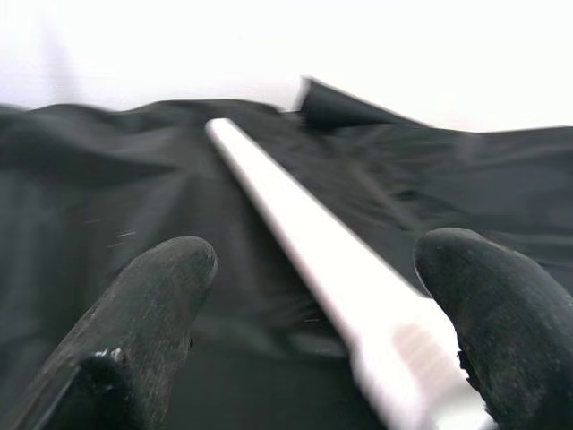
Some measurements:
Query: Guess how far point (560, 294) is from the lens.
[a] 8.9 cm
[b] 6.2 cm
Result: [b]
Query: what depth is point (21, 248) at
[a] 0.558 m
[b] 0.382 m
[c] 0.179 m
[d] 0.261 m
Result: [c]
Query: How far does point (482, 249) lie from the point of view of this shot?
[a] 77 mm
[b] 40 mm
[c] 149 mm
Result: [a]
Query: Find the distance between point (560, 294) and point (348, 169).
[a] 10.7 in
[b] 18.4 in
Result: [a]
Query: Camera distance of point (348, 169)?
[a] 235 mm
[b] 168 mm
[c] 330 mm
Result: [c]
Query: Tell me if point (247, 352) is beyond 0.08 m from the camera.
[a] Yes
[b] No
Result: [a]
